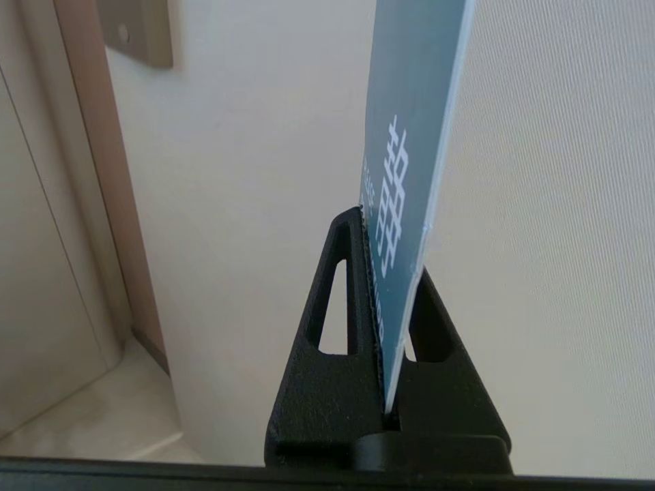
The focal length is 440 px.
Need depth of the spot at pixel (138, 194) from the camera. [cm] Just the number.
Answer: 55.1
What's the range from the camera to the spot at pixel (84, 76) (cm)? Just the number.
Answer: 71.9
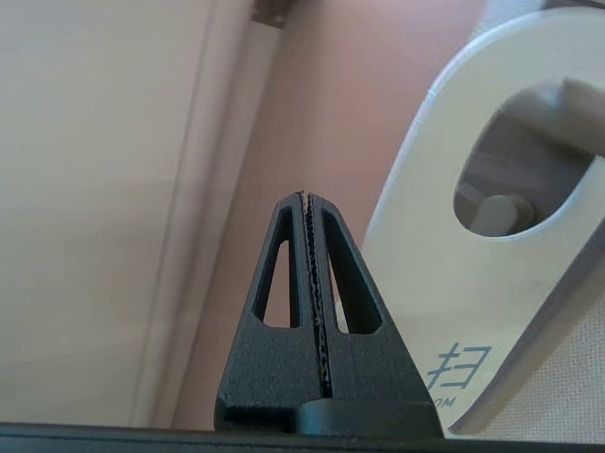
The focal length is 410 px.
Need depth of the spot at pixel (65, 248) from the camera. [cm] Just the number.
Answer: 46.7
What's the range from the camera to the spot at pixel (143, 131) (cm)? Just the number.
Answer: 45.4
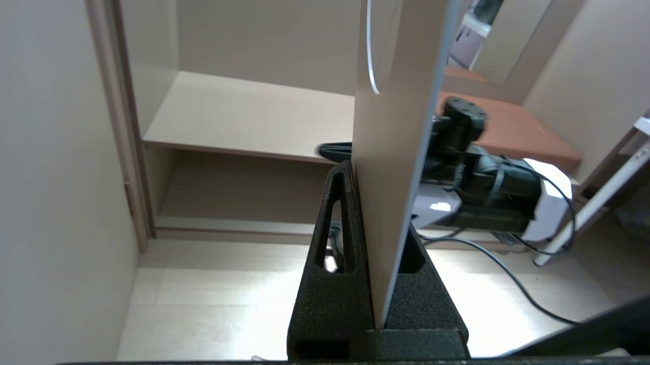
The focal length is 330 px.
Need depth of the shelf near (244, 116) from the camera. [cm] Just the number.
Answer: 104.0
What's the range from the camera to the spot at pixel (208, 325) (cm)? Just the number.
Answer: 92.3
